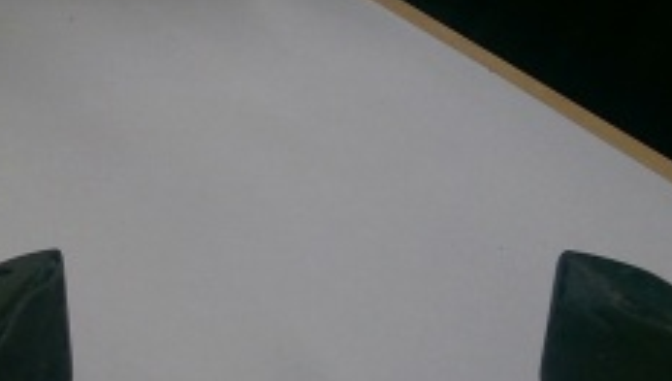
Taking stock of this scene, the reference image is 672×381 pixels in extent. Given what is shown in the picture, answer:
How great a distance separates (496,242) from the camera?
29.1cm

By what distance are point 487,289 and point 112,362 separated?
6.02 inches

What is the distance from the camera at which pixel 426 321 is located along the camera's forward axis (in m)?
0.23

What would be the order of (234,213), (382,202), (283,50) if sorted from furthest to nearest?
(283,50) > (382,202) > (234,213)

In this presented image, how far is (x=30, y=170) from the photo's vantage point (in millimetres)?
223

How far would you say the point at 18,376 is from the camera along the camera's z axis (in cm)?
7.1

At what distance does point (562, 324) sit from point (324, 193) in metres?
0.19

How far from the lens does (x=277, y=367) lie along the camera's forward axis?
192 mm

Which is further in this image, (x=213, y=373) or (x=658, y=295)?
(x=213, y=373)

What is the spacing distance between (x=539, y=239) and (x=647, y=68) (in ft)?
4.67

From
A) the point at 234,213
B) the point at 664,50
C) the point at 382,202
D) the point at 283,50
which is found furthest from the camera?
the point at 664,50

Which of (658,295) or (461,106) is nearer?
(658,295)

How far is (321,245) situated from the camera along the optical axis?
0.25m

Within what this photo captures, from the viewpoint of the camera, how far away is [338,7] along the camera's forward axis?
478 mm

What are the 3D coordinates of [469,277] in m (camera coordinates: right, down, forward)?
(0.053, 0.036, 0.263)

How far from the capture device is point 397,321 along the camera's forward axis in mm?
227

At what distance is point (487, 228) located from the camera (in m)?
0.30

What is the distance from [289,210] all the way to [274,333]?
67 millimetres

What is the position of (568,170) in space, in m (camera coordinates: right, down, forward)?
(0.129, -0.011, 0.378)

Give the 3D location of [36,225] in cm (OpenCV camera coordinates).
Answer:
(-10.1, 1.1, 20.3)

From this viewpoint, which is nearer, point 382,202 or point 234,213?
point 234,213

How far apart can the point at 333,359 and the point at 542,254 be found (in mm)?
134
